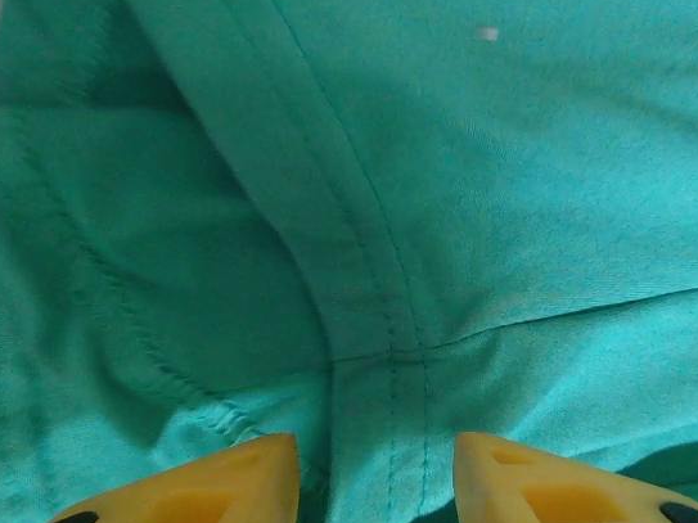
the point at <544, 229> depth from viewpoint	100 mm
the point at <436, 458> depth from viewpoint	103 mm
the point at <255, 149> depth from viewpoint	92 mm
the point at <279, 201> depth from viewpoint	95 mm
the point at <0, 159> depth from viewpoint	89 mm
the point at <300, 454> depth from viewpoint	111 mm
